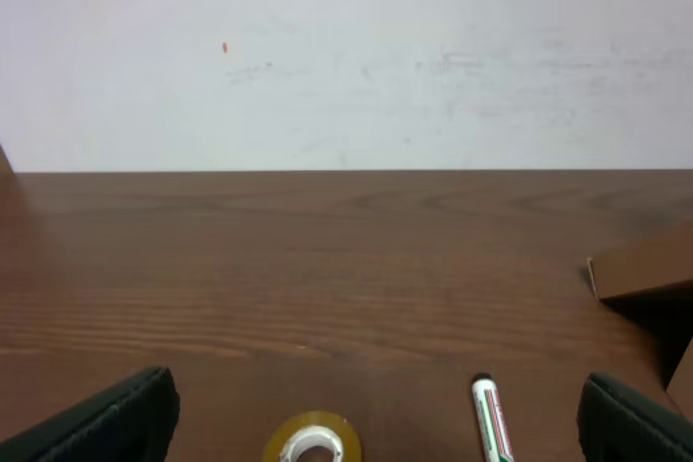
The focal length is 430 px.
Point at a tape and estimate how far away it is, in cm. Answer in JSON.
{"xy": [315, 428], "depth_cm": 25.2}
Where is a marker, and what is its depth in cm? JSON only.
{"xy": [484, 390], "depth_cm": 27.5}
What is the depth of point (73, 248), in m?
0.457
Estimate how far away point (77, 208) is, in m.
0.535
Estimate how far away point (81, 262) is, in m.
0.435
